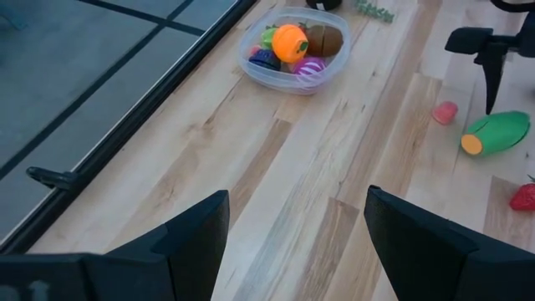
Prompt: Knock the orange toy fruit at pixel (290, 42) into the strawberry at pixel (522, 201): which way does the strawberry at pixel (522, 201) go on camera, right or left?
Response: right

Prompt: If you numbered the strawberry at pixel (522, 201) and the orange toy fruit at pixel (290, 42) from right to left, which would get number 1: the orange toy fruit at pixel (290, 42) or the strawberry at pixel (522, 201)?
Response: the strawberry

